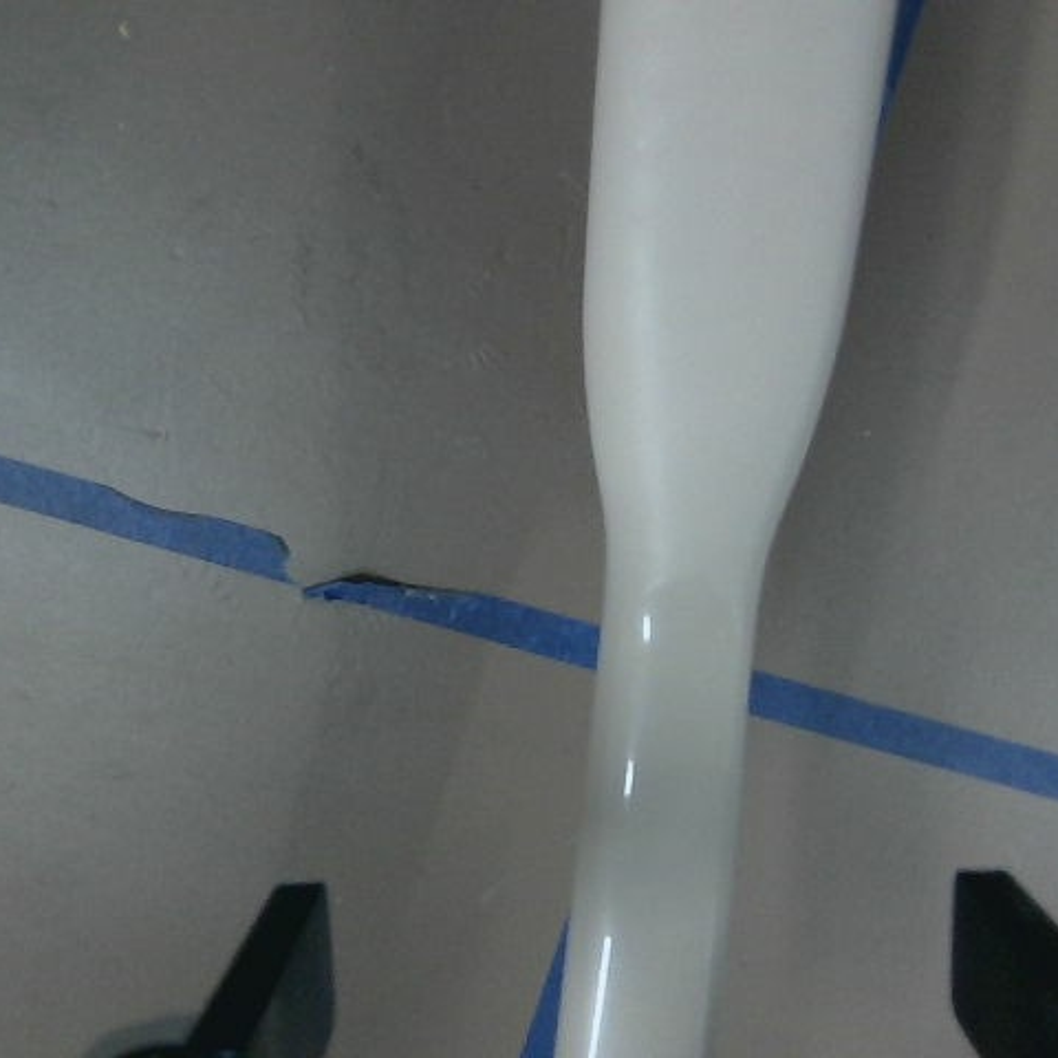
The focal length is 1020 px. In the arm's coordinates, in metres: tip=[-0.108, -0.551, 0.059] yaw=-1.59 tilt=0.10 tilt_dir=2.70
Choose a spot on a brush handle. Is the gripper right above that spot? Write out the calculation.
Brush handle: at (737, 109)
Going straight down, the gripper lands at: (634, 901)
Error right in the image ≈ 0.015 m
Error up in the image ≈ 0.117 m
Image right, in the arm's axes = (cos(yaw), sin(yaw)) = (cos(-1.59), sin(-1.59)) = (-0.019, -1.000)
Image up, in the arm's axes = (-sin(yaw), cos(yaw)) = (1.000, -0.019)
Move = error right × image right + error up × image up = 0.015 × (-0.019, -1.000) + 0.117 × (1.000, -0.019) = (0.117, -0.017) m
New position = tip + move = (-0.108, -0.551) + (0.117, -0.017) = (0.009, -0.568) m
Length of the move = √(0.117² + (-0.017)²) = 0.118 m
Lined up (within 0.02 m)? 0.118 ≥ 0.02, so no
